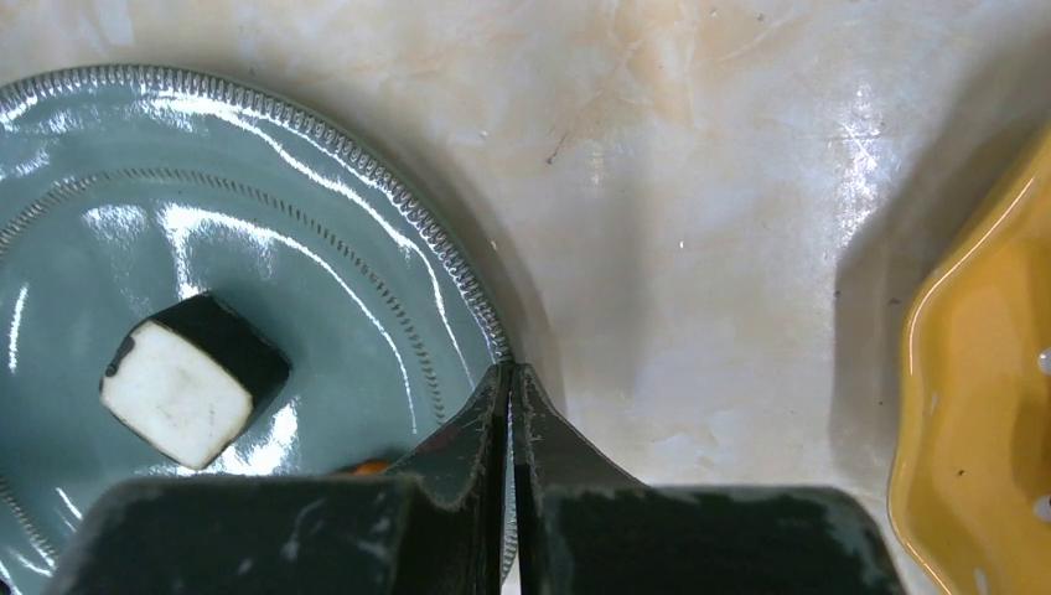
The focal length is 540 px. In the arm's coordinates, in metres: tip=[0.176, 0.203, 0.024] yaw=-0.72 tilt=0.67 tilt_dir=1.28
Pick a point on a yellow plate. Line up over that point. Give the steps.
Yellow plate: at (972, 461)
Where the gripper would land: (528, 356)
Offset right in the picture: about 0.113 m
Offset up in the picture: about -0.010 m
Picture right, in the arm's axes = (cos(yaw), sin(yaw)) = (cos(-0.72), sin(-0.72)) = (0.752, -0.659)
Picture up, in the arm's axes = (-sin(yaw), cos(yaw)) = (0.659, 0.752)
Move = offset right * picture right + offset up * picture up = 0.113 * (0.752, -0.659) + (-0.010) * (0.659, 0.752) = (0.078, -0.082) m
Goal = tip + move = (0.176, 0.203) + (0.078, -0.082) = (0.254, 0.121) m
Distance to move = sqrt(0.078^2 + (-0.082)^2) = 0.113 m
Lined up already (within 0.02 m)? 0.113 >= 0.02, so no
